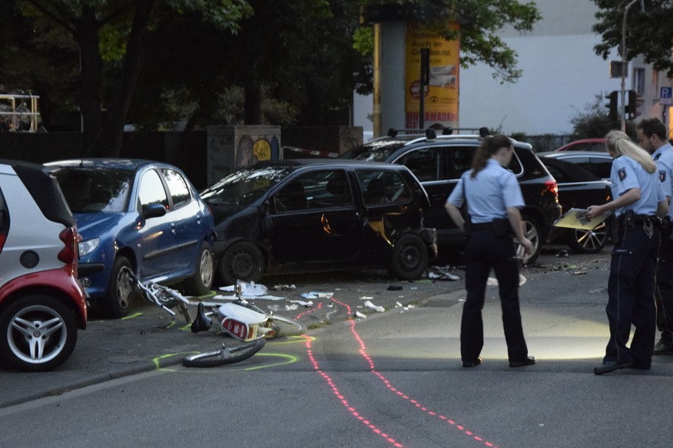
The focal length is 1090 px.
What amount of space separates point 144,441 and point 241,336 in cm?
329

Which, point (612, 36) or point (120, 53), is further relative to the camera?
point (612, 36)

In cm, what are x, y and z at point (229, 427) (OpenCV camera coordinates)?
(-64, 123, 658)

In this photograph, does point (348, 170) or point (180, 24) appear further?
point (180, 24)

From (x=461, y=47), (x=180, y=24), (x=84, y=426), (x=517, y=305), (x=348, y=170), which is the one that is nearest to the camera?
(x=84, y=426)

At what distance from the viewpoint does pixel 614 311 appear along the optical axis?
8.00m

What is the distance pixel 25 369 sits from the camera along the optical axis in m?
8.22

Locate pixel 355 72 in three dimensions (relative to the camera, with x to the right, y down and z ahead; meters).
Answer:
(0.92, -7.17, 51.76)

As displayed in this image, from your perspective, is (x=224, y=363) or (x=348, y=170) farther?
(x=348, y=170)

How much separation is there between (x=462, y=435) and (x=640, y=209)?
2.57 metres

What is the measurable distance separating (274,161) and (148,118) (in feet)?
64.5

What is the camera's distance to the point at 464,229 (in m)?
8.23

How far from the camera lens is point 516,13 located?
3345cm

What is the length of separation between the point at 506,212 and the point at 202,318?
3213 millimetres

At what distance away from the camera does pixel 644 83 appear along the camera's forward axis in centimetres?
6049

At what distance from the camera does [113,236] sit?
10.7 metres

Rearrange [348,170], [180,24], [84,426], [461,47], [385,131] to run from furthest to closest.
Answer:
[461,47], [385,131], [180,24], [348,170], [84,426]

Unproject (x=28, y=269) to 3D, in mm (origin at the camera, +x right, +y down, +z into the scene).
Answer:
(-2296, 338, 8136)

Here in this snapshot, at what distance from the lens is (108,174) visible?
1182 centimetres

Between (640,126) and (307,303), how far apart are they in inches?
184

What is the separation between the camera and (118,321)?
1072 centimetres

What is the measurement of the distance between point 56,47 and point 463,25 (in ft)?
50.4

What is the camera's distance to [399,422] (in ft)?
21.8
